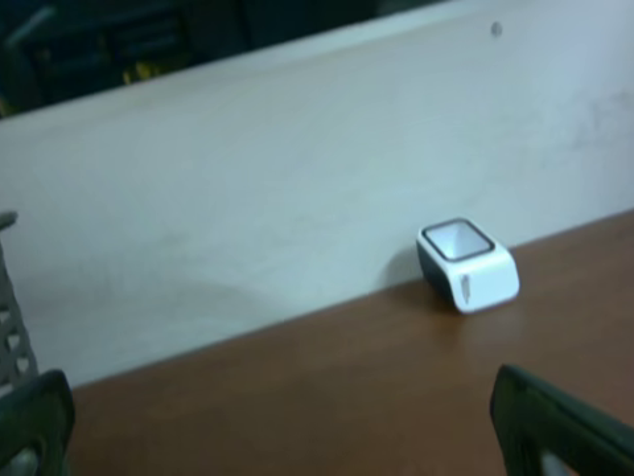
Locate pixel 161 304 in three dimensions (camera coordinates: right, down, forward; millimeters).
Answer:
(-229, 98, 617)

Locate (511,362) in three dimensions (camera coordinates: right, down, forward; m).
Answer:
(0.201, 0.129, 0.457)

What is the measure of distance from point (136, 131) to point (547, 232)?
2.162ft

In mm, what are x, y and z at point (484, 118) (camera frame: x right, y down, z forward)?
(250, -180, 662)

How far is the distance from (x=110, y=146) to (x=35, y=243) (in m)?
0.171

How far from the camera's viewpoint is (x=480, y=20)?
2.055 feet

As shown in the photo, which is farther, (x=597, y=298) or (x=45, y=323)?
(x=45, y=323)

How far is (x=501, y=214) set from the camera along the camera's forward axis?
70.8 cm

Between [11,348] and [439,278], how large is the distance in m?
0.487

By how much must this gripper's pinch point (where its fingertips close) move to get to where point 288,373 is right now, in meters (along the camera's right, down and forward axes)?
(-0.028, 0.133, 0.434)

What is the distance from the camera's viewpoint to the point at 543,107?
68.0 cm

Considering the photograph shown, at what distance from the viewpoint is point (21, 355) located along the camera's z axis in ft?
1.068

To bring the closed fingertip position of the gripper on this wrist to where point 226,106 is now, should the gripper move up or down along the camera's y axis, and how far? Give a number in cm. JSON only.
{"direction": "up", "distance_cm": 21.2}

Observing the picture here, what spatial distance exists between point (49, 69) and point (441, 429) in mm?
618

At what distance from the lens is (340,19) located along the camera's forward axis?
1.946 feet

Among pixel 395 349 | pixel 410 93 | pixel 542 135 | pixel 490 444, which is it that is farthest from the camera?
pixel 542 135

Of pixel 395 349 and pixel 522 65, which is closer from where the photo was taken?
pixel 395 349

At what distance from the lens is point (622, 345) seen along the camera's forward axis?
0.446 meters

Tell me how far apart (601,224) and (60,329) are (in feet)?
2.813

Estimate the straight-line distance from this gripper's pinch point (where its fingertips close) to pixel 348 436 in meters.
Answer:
0.352

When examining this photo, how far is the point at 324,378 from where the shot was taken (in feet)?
1.646

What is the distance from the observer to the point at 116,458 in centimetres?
44.5

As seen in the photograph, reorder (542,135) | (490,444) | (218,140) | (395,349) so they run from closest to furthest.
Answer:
(490,444), (395,349), (218,140), (542,135)

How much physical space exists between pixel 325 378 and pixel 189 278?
0.251 metres

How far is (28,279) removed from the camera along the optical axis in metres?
0.566

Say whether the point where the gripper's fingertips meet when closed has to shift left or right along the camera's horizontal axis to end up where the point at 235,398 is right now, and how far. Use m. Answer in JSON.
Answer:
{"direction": "left", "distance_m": 0.089}

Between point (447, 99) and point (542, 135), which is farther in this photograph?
point (542, 135)
